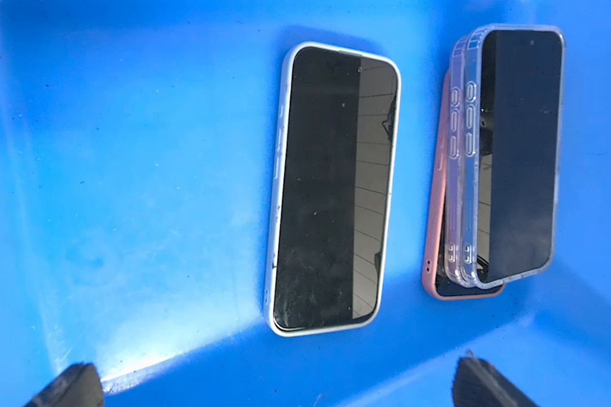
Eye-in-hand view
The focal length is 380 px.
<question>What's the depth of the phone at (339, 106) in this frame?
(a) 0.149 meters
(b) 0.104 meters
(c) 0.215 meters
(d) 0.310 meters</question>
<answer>c</answer>
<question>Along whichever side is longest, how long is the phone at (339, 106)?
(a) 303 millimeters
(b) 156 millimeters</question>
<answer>b</answer>
